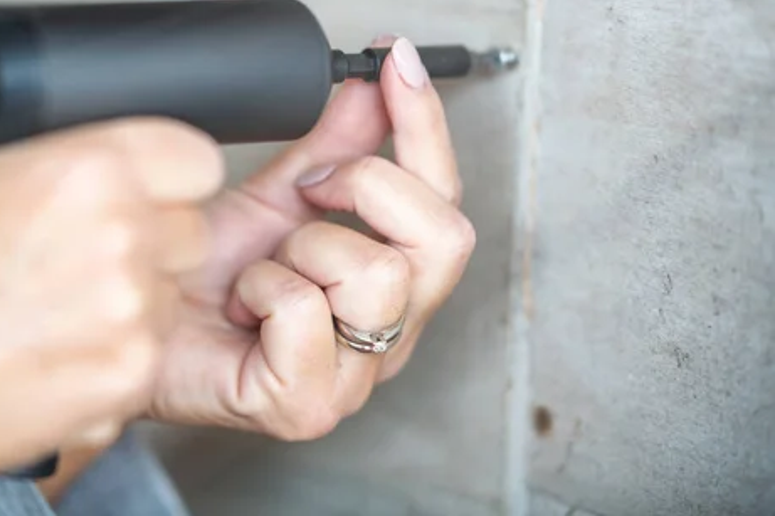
[request] distance from the silver ring on finger @ column 369, row 336 to the black power drill @ column 160, row 73? A rough figure will do.
[reply] 13 centimetres
[request] Between the silver ring on finger @ column 369, row 336 and the black power drill @ column 160, row 73, which is at greater depth?
[reply] the silver ring on finger
[request] If I'm looking through this camera, how far away is the spot at pixel column 644, row 54? A rough figure will do.
[reply] 50 centimetres
[request] How far off is the spot at pixel column 328, row 313 from the spot at pixel column 486, row 22? A rough figure will do.
[reply] 12 centimetres
[request] From the camera's point of view, is the spot at pixel column 486, row 22 more than 86 centimetres away?
[reply] nope
